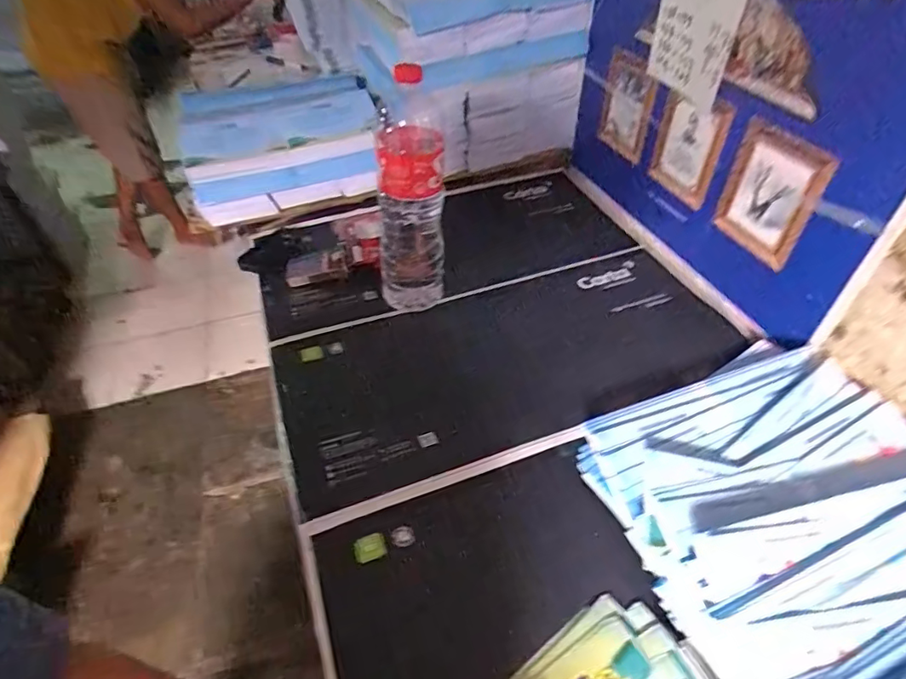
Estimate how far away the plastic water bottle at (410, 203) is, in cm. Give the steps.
Edge pixels: (410, 63), (410, 312)
True size ≈ 31.9 cm
Apparent size = 312 - 63 = 249 px
Focal length ≈ 520 px
Distance = focal length × true size / apparent size = 520 × 31.9 / 249 = 66.6 cm
